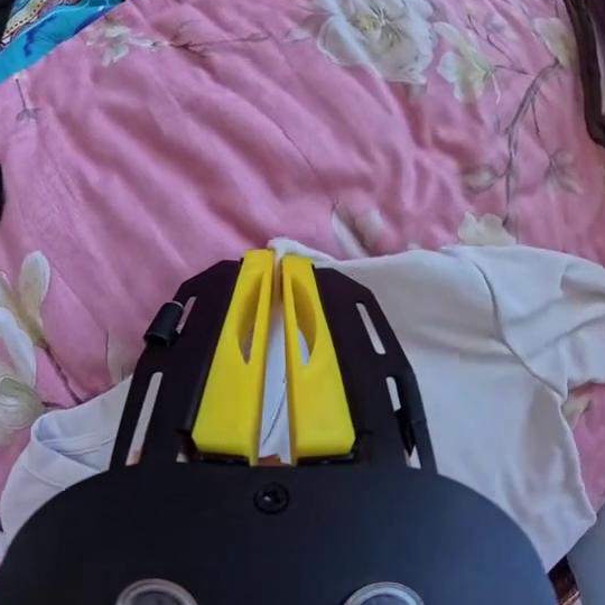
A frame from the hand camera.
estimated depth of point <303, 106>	208 mm.
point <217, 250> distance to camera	207 mm.
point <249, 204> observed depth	210 mm.
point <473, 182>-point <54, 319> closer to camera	Point <54, 319>.
